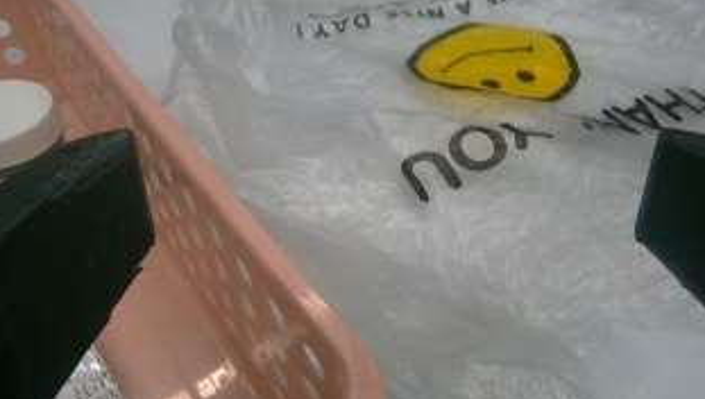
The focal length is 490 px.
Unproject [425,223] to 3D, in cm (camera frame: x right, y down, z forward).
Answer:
(3.3, 1.1, 22.5)

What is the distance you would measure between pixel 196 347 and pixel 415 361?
0.262 feet

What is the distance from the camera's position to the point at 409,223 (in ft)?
0.736

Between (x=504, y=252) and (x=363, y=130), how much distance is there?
0.100m

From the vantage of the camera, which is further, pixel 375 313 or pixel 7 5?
pixel 7 5

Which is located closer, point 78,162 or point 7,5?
point 78,162

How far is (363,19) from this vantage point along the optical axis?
33.9cm

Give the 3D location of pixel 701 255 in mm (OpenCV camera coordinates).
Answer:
(52, 8, 72)

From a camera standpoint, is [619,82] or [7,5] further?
[619,82]

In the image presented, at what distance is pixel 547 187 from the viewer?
0.244m

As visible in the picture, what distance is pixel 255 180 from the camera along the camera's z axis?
23.7 cm

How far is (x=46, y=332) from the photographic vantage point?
0.199ft

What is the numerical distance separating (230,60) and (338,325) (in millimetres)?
245

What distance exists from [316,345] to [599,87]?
0.275 meters

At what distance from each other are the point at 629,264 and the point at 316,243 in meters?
0.139

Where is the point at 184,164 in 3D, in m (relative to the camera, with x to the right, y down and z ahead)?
(-0.045, -0.009, 0.132)

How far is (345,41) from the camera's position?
1.053 feet

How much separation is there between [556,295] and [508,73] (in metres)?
0.160

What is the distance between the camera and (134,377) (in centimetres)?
17.5

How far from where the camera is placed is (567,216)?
23.2 cm

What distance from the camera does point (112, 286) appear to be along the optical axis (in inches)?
2.90

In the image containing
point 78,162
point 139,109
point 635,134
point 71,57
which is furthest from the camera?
point 635,134

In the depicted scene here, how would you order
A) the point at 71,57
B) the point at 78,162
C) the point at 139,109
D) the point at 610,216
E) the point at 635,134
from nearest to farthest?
the point at 78,162
the point at 139,109
the point at 71,57
the point at 610,216
the point at 635,134
